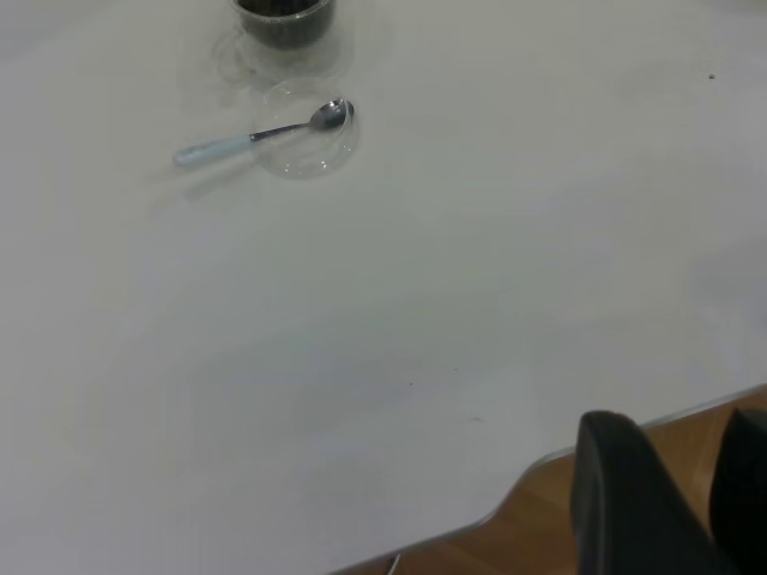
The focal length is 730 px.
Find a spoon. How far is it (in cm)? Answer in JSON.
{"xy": [331, 116], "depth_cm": 59.4}
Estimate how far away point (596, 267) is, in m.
0.52
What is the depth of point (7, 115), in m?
0.62
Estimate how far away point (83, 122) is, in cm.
60.8
